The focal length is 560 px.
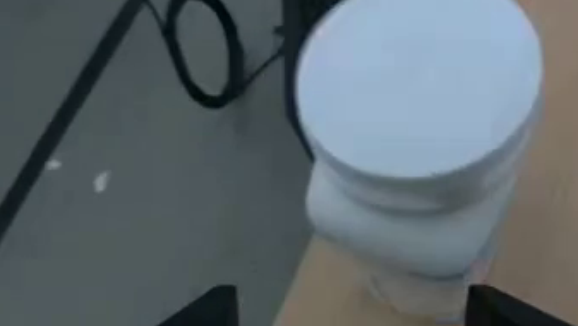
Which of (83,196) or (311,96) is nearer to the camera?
(311,96)

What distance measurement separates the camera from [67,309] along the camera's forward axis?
135.6cm

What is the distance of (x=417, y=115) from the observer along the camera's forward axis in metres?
0.09

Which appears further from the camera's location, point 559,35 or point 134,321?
point 134,321

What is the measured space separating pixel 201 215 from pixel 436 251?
130.5 centimetres

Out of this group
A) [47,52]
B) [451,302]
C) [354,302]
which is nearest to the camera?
[451,302]

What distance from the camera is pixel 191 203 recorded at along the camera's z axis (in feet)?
4.57

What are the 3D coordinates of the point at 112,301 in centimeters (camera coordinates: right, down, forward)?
(-43.0, 33.8, 133.7)

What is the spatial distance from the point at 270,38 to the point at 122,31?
0.48 metres

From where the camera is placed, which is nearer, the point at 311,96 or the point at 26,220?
the point at 311,96

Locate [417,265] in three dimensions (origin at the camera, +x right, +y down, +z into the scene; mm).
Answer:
(23, 18, 97)

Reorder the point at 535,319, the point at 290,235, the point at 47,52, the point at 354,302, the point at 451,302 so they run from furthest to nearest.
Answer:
the point at 47,52
the point at 290,235
the point at 354,302
the point at 451,302
the point at 535,319

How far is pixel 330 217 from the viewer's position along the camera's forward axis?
97 mm

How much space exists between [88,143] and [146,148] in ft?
0.62

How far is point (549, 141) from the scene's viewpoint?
0.536 feet

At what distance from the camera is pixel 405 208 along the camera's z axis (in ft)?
0.29

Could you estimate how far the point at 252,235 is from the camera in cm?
131.7

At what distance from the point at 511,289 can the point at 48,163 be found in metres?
1.60

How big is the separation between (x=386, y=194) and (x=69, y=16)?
1.90m

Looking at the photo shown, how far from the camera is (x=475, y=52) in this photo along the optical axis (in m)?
0.09

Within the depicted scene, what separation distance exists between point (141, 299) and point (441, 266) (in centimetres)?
131.7

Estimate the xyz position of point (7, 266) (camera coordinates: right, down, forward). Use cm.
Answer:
(-74.2, 27.5, 145.9)

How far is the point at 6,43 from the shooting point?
1820 mm
